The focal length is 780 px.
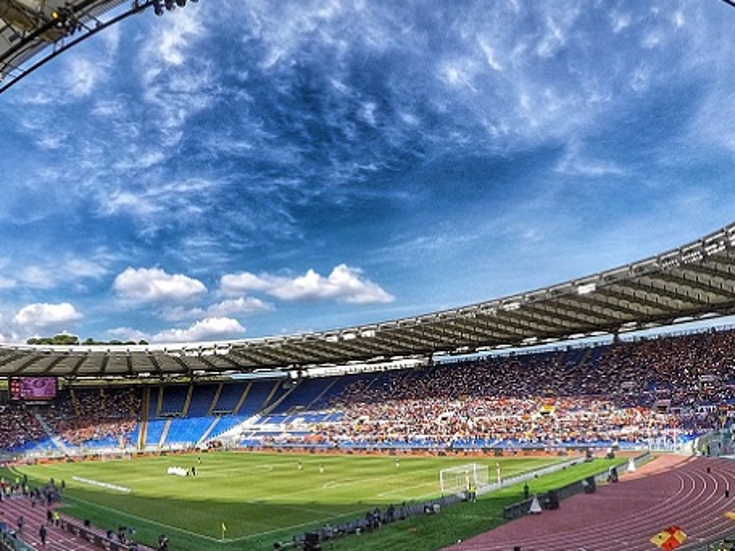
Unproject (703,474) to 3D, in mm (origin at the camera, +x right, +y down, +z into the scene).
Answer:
(14355, 8527, 34491)

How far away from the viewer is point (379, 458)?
5139 cm

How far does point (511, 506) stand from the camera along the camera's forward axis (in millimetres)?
30407

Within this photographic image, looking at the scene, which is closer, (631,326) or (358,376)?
(631,326)

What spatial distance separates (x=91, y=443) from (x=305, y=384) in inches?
782

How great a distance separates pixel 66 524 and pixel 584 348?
4080 cm

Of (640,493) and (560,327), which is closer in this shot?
(640,493)

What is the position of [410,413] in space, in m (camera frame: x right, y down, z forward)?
(3.12, 10.27, 58.60)

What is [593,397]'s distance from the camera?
52.1 m

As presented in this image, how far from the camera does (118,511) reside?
120 ft

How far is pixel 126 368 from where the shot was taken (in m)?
67.1

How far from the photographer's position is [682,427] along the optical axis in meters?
43.4

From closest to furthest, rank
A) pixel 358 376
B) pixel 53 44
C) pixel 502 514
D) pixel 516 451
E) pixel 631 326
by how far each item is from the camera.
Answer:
pixel 53 44 < pixel 502 514 < pixel 516 451 < pixel 631 326 < pixel 358 376

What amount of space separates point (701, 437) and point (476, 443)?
1400 cm

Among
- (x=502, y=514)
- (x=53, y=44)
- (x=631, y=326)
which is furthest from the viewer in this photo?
(x=631, y=326)

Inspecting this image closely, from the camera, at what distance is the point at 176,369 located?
70.0 meters

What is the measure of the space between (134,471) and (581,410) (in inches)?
1174

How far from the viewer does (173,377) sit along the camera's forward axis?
7351cm

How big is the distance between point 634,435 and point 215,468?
26.0 metres

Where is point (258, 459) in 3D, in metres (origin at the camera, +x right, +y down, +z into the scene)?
(-7.64, 12.89, 54.33)

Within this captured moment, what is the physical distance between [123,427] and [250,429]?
11.2 metres

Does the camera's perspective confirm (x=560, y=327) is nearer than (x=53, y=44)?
No

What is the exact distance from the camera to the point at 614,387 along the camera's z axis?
52.2 m
